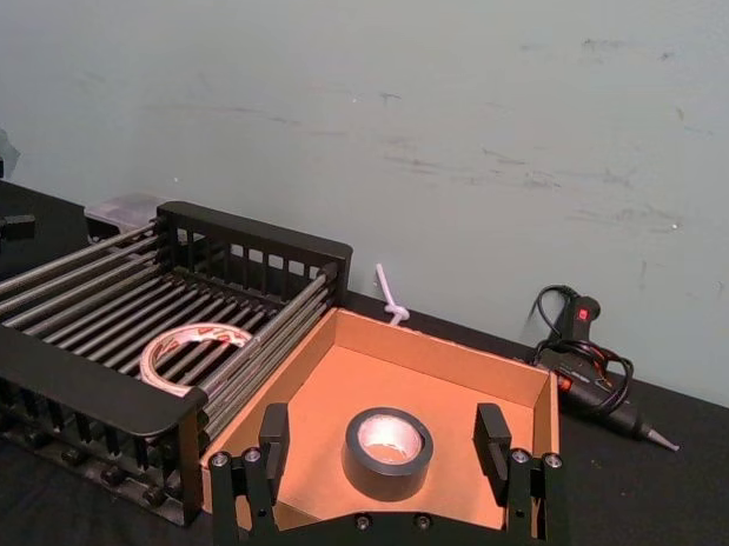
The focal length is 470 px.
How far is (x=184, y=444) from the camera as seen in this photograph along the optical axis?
0.24 metres

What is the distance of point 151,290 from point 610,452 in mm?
449

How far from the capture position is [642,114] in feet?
1.25

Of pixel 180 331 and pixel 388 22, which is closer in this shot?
pixel 180 331

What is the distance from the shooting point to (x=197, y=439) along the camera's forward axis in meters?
0.25

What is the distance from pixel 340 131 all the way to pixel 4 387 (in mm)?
359

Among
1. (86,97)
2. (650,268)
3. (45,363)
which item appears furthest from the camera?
(86,97)

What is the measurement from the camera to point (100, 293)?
1.397 ft

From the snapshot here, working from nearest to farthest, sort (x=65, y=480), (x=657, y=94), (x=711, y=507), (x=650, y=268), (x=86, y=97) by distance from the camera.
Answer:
(x=65, y=480), (x=711, y=507), (x=657, y=94), (x=650, y=268), (x=86, y=97)

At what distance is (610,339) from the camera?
460 mm

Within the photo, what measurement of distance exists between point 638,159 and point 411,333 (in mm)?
246

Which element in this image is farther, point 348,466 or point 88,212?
point 88,212

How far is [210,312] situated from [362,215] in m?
0.19

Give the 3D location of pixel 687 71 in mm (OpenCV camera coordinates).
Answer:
(253, -158, 360)

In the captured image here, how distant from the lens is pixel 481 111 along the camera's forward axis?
1.399 ft

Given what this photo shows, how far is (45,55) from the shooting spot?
61.3cm

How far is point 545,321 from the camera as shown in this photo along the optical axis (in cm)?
46.3

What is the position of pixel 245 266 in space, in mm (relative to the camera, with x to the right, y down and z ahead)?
(-119, -6, 465)

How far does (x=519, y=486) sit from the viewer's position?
0.482 feet

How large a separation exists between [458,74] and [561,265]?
0.21m

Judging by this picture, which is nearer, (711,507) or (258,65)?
(711,507)

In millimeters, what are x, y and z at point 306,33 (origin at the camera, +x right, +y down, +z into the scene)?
(-58, -239, 463)

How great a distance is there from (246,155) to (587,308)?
40.2 cm
